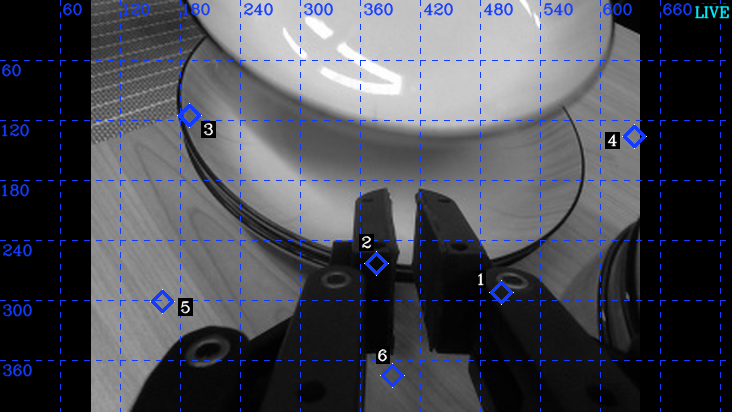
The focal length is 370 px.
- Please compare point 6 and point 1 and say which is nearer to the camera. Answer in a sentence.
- That's point 1.
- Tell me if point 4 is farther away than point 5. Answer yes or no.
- Yes.
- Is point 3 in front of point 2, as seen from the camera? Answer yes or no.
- No.
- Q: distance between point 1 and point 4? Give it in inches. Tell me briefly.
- Roughly 10.4 in.
